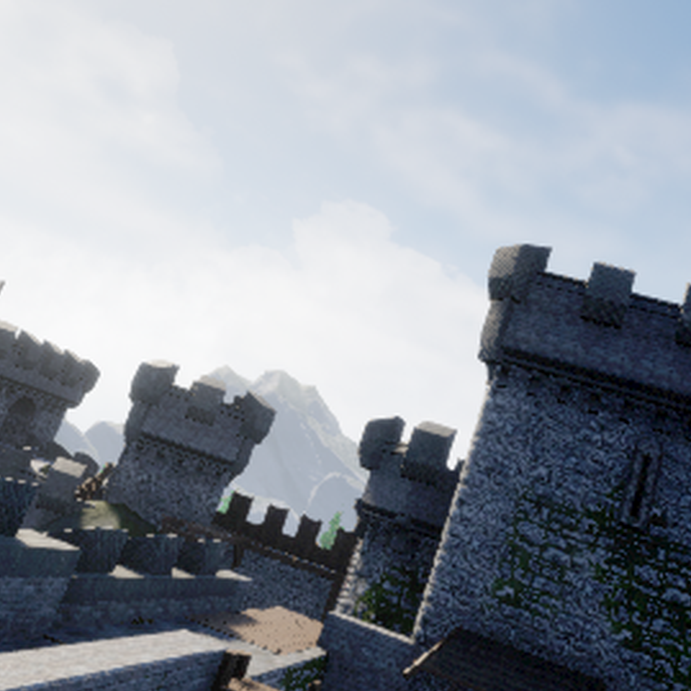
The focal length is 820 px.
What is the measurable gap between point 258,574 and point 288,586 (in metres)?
1.71

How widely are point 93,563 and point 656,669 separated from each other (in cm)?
1540

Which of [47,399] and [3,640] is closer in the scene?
[3,640]

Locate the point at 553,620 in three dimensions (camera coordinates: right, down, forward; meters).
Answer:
(6.20, 7.94, 24.17)

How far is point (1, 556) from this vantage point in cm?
1523

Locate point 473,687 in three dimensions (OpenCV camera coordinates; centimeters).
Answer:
(374, 945, 2354)

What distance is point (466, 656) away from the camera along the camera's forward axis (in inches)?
953

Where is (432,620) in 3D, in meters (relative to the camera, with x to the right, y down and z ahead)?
(2.77, 8.10, 25.09)

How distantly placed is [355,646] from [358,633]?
0.36 meters

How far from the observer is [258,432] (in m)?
42.4

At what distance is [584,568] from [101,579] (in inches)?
531

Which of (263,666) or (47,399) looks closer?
(263,666)

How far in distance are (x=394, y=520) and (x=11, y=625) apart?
1699 cm

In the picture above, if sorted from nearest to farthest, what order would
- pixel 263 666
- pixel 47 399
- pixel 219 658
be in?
pixel 219 658 → pixel 263 666 → pixel 47 399

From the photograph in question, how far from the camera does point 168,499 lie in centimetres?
4173

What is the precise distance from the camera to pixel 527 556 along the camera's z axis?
81.4 feet

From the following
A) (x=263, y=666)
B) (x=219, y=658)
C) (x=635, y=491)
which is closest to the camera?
(x=219, y=658)

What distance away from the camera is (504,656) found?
24111 millimetres

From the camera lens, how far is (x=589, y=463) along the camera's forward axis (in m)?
25.0

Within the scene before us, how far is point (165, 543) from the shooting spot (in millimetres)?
22096

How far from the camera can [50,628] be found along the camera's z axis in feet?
58.7

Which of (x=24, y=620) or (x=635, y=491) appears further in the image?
(x=635, y=491)

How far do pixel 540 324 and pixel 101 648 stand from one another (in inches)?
674
